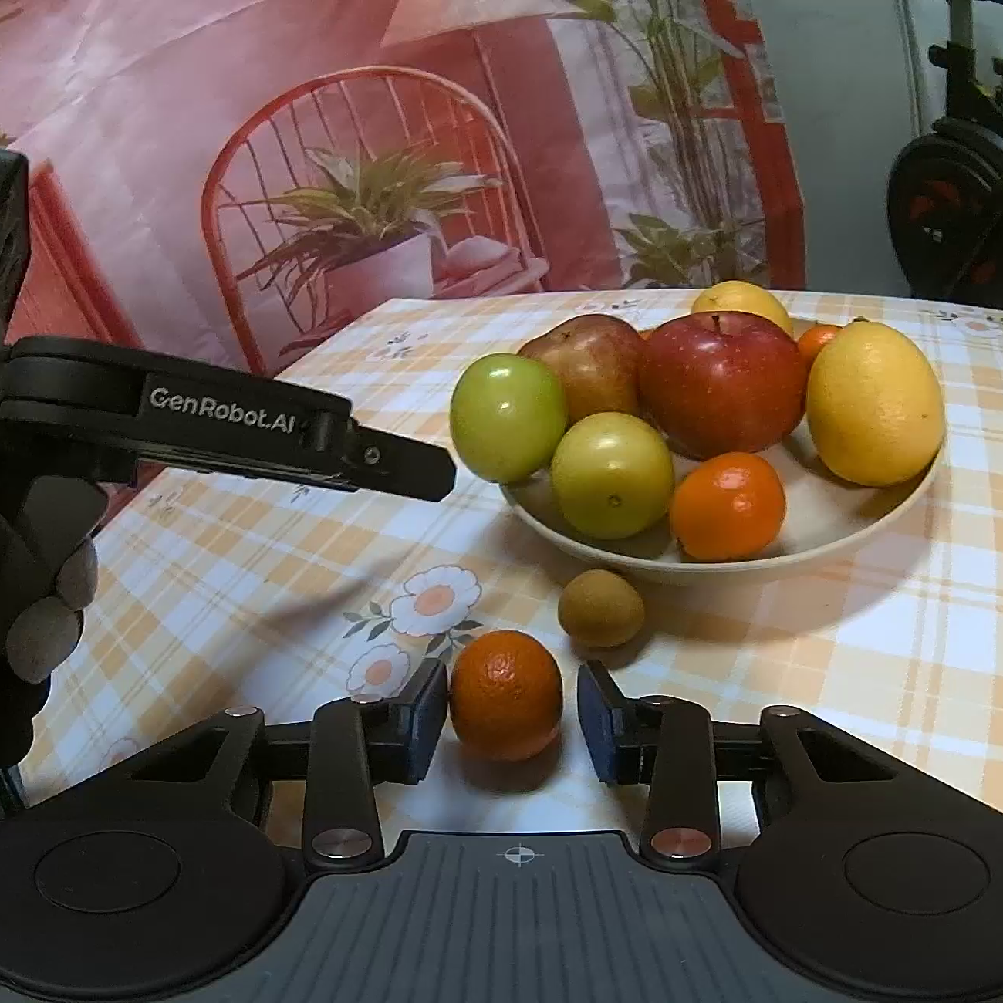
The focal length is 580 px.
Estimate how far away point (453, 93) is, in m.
0.564
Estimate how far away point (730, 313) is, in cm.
20.9
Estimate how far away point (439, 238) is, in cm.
67.1
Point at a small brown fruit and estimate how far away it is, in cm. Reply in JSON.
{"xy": [599, 608], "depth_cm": 17.5}
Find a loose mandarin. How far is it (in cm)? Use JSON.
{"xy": [505, 693], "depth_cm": 13.3}
